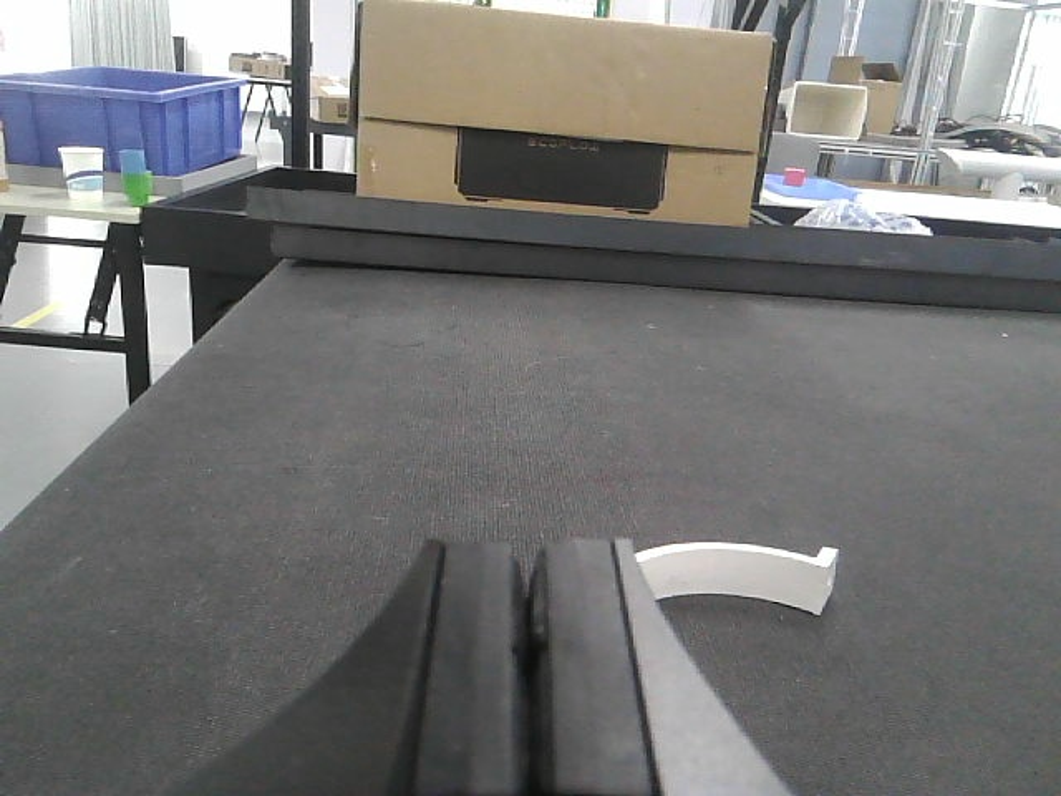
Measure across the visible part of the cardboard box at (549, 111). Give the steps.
Real span ≈ 45.2 cm
Endpoints: (361, 95), (759, 129)
Span in the image = sqrt((759 - 361)^2 + (129 - 95)^2) = 399 px
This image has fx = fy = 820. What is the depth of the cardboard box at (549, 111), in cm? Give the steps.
Depth = focal length * real span / span in the image = 820 * 45.2 / 399 = 92.9 cm
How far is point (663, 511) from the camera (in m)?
0.471
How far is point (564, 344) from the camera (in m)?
0.743
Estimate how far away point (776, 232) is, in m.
0.948
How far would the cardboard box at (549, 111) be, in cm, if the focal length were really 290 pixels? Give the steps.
Depth = focal length * real span / span in the image = 290 * 45.2 / 399 = 32.9 cm
